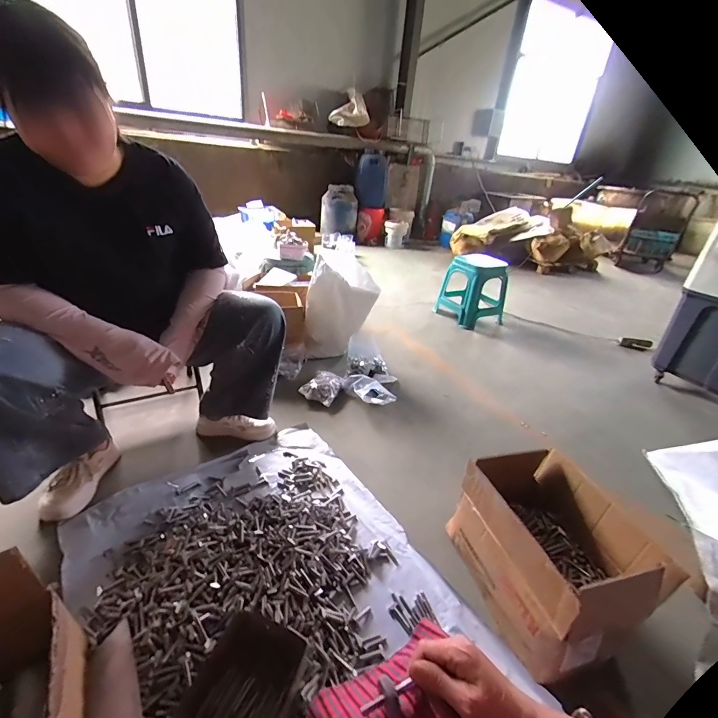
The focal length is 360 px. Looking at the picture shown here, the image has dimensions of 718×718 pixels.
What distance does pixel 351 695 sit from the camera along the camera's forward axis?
1.291ft

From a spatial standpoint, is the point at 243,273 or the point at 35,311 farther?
the point at 243,273

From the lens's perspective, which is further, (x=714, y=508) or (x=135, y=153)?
(x=714, y=508)

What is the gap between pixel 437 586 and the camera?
2.745 feet

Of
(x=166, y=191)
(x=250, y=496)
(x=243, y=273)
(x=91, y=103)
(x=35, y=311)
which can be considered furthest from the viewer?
(x=243, y=273)

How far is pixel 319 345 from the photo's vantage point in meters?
1.892

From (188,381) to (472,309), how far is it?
174.7 centimetres

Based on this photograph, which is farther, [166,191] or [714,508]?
[714,508]

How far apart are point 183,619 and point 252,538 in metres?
0.200

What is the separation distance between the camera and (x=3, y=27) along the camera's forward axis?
0.559 m

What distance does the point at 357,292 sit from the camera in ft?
5.469

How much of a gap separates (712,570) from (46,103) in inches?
64.91

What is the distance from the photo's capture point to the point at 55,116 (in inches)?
25.49

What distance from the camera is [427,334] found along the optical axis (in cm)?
190.0

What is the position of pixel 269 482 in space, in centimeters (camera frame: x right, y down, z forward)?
(-26.6, 36.7, 107.7)

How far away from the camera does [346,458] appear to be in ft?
4.083

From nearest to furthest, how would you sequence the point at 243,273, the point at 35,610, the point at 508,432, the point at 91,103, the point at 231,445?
the point at 35,610, the point at 91,103, the point at 231,445, the point at 508,432, the point at 243,273

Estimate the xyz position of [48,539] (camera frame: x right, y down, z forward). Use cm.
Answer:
(-76.9, 44.8, 89.8)

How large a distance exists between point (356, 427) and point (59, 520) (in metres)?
0.879

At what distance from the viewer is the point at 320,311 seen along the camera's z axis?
70.04 inches

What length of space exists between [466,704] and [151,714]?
0.545m

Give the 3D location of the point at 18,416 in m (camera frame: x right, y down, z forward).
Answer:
(-0.707, 0.119, 0.753)

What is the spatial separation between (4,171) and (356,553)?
1.166 metres
